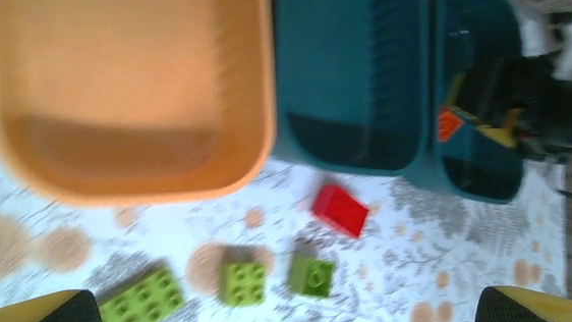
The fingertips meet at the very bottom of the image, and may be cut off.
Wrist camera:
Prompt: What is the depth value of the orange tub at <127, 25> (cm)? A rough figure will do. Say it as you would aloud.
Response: twenty-nine centimetres

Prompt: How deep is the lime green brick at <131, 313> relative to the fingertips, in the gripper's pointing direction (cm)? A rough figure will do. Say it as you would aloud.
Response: thirteen centimetres

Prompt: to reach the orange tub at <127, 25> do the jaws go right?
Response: nope

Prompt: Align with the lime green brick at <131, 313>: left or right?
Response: left

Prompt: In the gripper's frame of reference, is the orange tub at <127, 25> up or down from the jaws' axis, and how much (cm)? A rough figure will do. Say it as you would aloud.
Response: up: four centimetres

